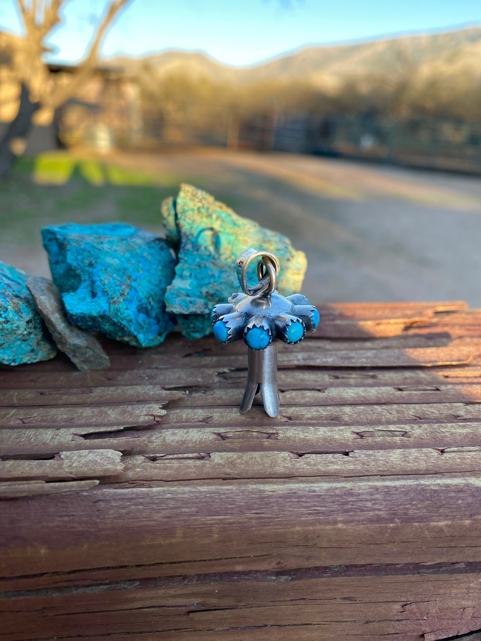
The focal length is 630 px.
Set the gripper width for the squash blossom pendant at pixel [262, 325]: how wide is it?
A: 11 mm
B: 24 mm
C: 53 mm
B
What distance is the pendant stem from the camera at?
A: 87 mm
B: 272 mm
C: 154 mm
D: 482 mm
C
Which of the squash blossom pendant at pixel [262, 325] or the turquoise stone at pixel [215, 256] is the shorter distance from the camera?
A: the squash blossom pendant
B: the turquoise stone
A
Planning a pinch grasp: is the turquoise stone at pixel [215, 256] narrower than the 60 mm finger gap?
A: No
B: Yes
B
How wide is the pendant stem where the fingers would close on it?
7 mm
